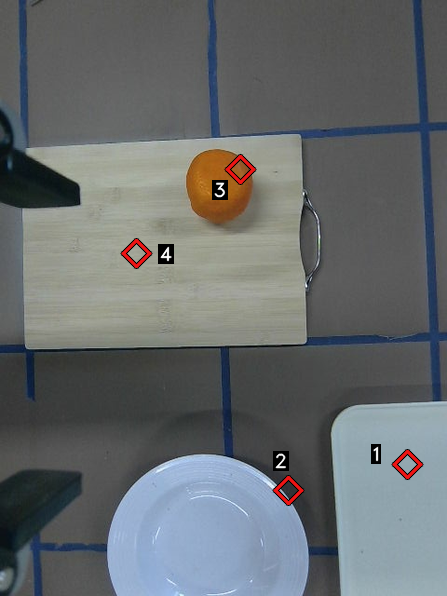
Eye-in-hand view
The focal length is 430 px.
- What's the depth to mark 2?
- Approximately 50.2 cm.
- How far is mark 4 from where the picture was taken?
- It's 51.0 cm away.
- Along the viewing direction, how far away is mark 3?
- 44.8 cm or so.
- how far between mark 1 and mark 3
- Around 37.7 cm.
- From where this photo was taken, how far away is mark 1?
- 48.9 cm.
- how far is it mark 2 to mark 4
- Best guess: 33.0 cm.
